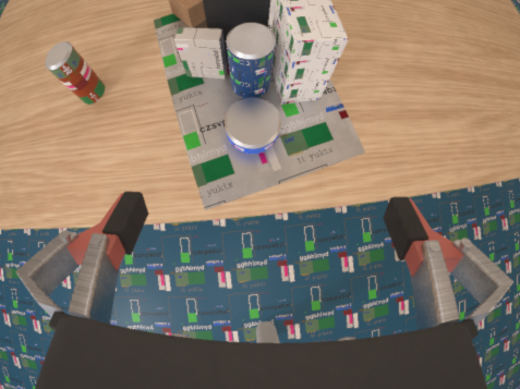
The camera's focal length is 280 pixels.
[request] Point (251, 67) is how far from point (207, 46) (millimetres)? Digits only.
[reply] 78
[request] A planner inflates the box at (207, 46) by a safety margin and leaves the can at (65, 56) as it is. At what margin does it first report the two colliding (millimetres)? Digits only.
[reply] 159
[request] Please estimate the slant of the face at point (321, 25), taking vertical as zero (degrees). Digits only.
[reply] 90
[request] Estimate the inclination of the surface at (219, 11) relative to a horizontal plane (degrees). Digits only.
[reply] 90
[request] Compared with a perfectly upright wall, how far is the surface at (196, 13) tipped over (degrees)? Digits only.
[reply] 0
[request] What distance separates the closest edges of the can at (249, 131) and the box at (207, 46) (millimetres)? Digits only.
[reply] 63
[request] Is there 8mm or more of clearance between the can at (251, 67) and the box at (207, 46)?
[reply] yes
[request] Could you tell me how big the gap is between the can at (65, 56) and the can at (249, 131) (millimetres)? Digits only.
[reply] 242
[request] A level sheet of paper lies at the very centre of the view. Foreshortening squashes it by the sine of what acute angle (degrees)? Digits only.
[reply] 81
